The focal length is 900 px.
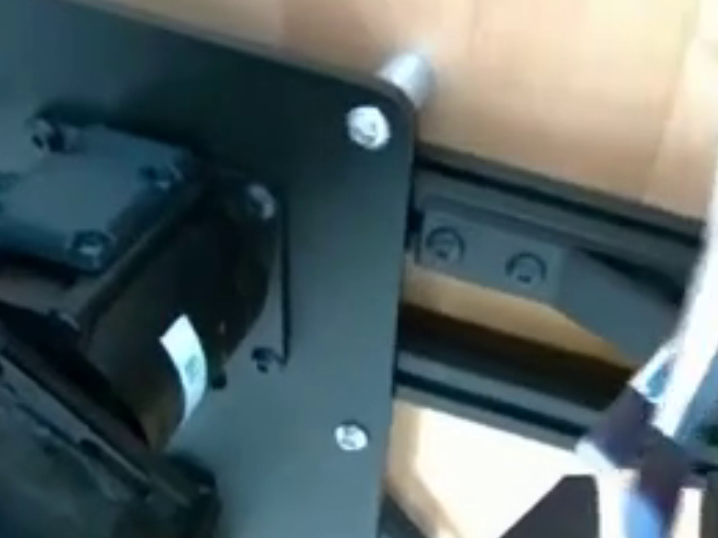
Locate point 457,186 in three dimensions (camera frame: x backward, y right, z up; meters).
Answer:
(-0.211, 0.023, 0.019)

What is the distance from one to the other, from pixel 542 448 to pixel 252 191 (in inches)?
4.77

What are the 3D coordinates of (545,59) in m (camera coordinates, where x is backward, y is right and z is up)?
(-0.199, 0.042, 0.046)

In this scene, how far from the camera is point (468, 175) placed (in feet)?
0.703

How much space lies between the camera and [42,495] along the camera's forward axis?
0.146 m

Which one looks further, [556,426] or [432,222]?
[556,426]

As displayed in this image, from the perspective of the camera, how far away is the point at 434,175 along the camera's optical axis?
213 millimetres

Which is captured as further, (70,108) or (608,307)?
(70,108)

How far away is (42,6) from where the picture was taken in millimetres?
219

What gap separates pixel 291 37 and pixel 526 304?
8.9 cm

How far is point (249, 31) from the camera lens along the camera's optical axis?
0.748 feet

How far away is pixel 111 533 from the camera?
0.151m

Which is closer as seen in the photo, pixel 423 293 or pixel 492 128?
pixel 492 128

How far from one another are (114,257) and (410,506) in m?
0.167

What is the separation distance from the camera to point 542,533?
81 mm

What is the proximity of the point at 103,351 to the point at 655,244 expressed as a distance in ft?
0.386

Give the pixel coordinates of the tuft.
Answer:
(633,514)

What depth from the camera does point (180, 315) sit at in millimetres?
205
